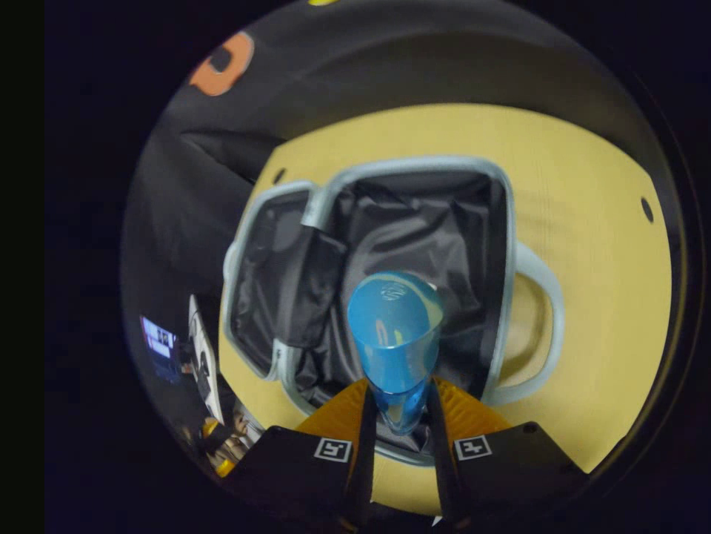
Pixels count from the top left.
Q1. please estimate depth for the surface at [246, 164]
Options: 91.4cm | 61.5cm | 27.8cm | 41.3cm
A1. 61.5cm

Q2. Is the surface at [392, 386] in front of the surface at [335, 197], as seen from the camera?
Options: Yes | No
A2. Yes

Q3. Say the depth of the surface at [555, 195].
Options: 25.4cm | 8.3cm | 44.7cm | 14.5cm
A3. 25.4cm

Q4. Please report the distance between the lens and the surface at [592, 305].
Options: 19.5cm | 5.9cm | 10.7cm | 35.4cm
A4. 19.5cm

